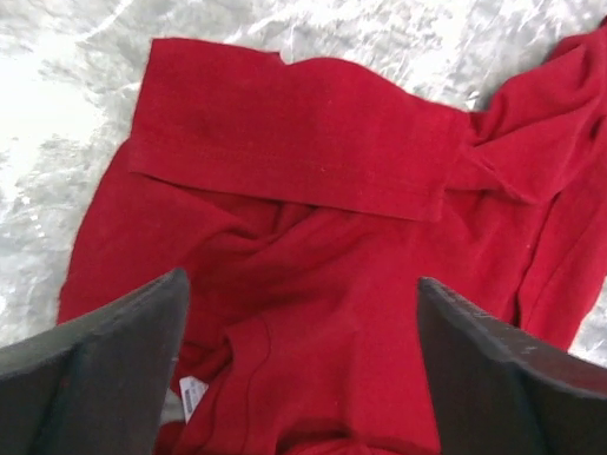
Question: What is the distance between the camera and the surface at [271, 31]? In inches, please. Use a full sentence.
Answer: Looking through the camera, the surface at [271, 31] is about 10.4 inches away.

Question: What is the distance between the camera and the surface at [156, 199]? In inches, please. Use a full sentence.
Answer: Looking through the camera, the surface at [156, 199] is about 9.0 inches away.

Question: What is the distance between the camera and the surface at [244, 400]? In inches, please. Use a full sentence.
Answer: Looking through the camera, the surface at [244, 400] is about 9.6 inches away.

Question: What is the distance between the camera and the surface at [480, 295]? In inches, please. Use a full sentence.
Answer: Looking through the camera, the surface at [480, 295] is about 13.5 inches away.

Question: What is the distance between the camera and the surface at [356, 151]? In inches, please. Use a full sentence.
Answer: Looking through the camera, the surface at [356, 151] is about 10.2 inches away.

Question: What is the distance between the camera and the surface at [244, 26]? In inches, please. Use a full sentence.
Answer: Looking through the camera, the surface at [244, 26] is about 10.1 inches away.

